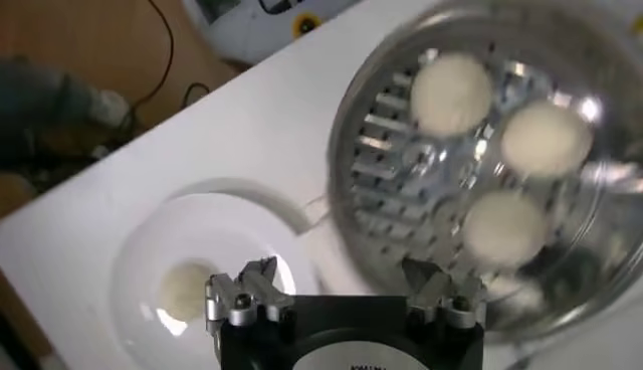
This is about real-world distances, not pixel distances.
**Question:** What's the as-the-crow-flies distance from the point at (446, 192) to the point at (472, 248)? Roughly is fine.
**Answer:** 63mm

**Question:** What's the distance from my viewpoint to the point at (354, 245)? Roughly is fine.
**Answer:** 310mm

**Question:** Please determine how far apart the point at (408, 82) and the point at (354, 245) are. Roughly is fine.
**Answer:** 172mm

